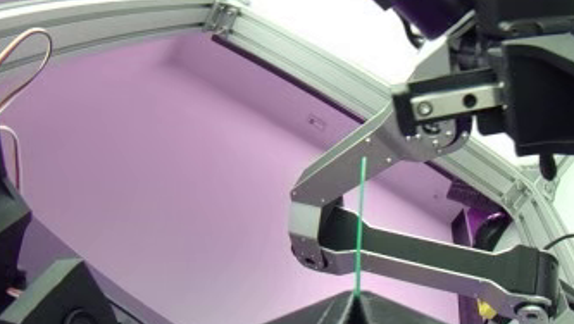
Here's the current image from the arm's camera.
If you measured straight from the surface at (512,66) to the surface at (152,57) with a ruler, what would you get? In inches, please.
122.9 inches
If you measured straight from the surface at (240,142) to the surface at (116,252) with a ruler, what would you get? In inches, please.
49.4 inches
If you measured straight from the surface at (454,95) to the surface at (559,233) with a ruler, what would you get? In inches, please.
20.3 inches
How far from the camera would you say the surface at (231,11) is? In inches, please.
28.7 inches
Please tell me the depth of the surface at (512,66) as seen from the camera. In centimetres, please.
13.0 centimetres
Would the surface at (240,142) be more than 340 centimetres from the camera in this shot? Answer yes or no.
no
